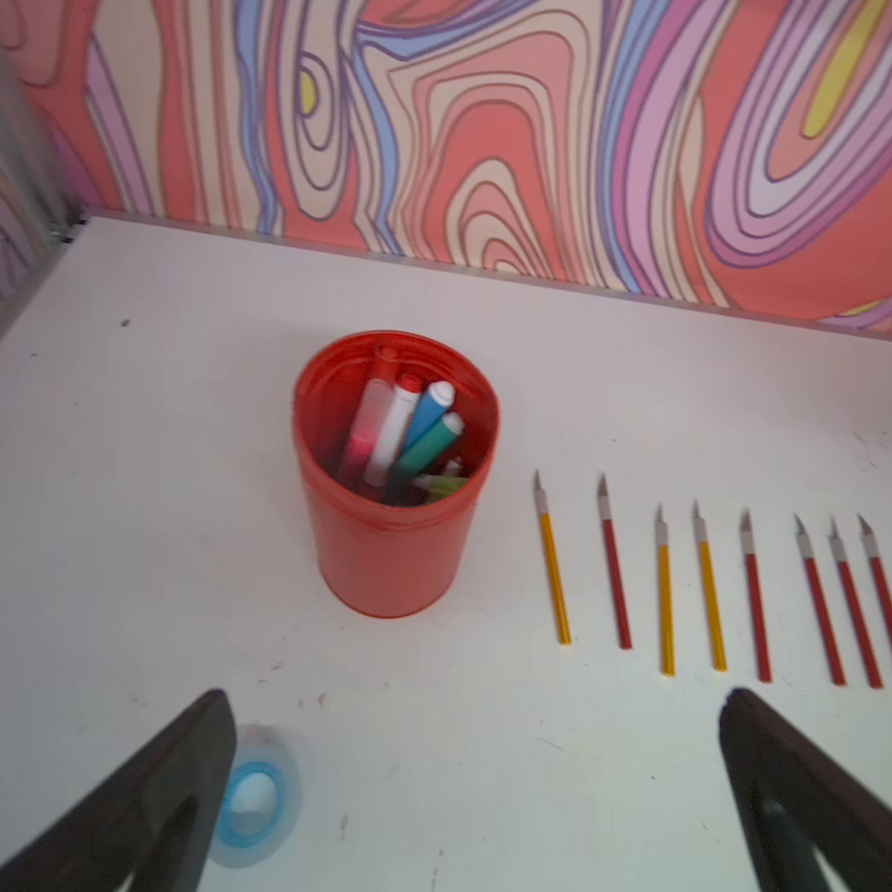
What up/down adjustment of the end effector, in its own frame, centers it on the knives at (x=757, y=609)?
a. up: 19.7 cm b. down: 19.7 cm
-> b. down: 19.7 cm
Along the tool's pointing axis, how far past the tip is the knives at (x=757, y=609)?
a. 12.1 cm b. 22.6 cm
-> b. 22.6 cm
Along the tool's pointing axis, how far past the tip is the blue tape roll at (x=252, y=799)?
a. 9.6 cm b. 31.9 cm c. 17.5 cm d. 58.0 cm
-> a. 9.6 cm
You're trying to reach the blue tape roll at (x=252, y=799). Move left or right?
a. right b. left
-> b. left
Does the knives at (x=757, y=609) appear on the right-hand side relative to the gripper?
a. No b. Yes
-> b. Yes
